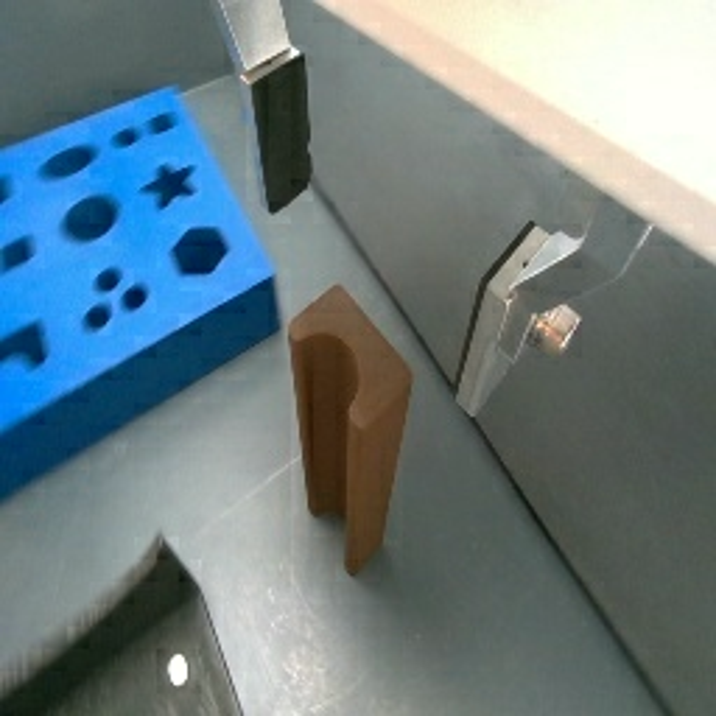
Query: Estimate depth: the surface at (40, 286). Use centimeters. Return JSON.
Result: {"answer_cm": 31.6}
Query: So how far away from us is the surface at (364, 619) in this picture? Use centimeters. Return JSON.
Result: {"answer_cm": 26.9}
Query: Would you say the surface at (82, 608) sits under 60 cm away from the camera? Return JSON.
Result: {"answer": true}
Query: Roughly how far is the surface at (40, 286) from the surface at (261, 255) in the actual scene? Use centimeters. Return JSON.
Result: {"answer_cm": 16.1}
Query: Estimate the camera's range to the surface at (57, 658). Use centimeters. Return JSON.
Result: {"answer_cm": 21.2}
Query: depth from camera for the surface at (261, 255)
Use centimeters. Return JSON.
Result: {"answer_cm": 33.4}
